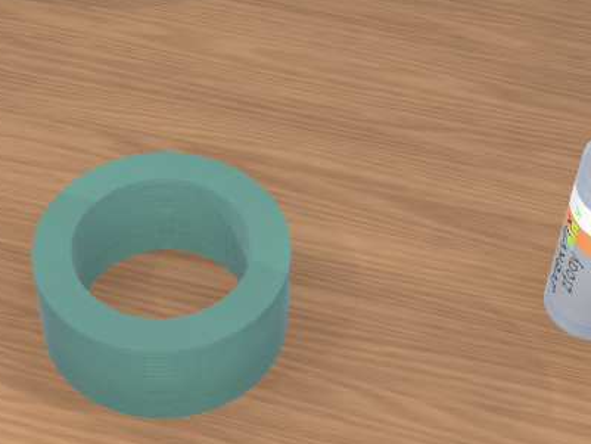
Prompt: What distance separates point (582, 298) from the camera? [meters] Tell me briefly.
Response: Estimated at 0.606 meters.

Prompt: What distance separates point (46, 320) from the camera? [meters] Tell me briefly.
Response: Estimated at 0.582 meters.

Prompt: What distance separates point (187, 385) from the camera? [meters] Tell me briefly.
Response: Estimated at 0.573 meters.

Prompt: What distance separates point (158, 348) from the camera? [meters] Tell me briefly.
Response: Estimated at 0.553 meters.

Prompt: What distance separates point (327, 359) from the camera? [meters] Tell me briefly.
Response: Estimated at 0.612 meters.

